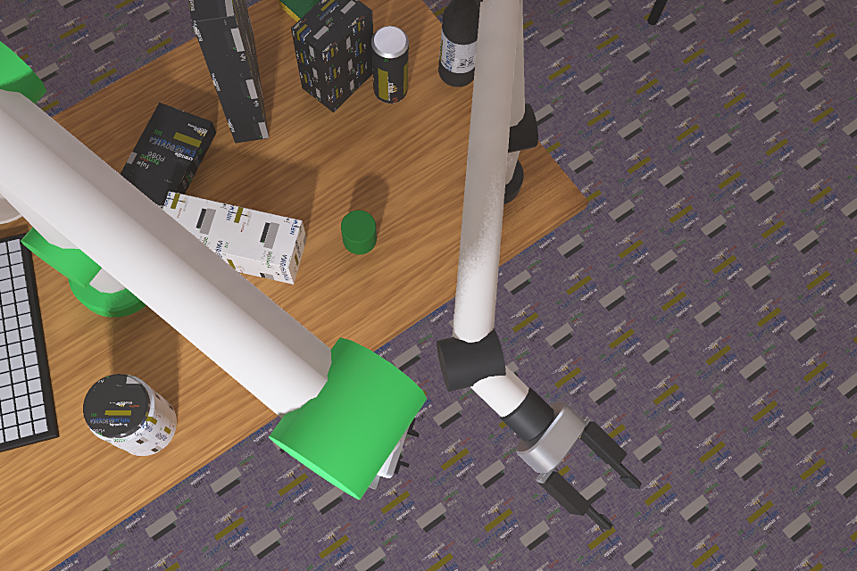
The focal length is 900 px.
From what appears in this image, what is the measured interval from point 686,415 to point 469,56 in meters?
1.180

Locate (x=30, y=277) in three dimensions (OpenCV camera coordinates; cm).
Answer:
(-55.8, -1.1, 126.2)

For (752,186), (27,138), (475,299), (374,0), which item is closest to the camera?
(27,138)

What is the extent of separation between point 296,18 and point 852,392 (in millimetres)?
1598

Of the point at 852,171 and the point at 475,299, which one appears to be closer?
the point at 475,299

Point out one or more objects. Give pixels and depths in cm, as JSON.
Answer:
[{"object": "can", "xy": [390, 63], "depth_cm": 127.6}]

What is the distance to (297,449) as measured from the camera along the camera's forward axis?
71.2cm

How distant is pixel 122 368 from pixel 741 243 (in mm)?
1622

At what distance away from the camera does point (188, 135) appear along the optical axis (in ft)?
4.321

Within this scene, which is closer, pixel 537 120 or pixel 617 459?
pixel 617 459

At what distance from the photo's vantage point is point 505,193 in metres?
1.307

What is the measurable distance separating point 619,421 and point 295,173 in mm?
1132

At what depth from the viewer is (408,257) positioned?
1307 mm

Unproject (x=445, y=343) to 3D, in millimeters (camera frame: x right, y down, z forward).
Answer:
(18, 64, 991)

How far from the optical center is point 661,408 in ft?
7.036

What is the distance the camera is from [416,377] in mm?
2147

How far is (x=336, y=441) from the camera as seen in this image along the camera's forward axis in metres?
0.714

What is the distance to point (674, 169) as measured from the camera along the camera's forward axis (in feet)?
7.700
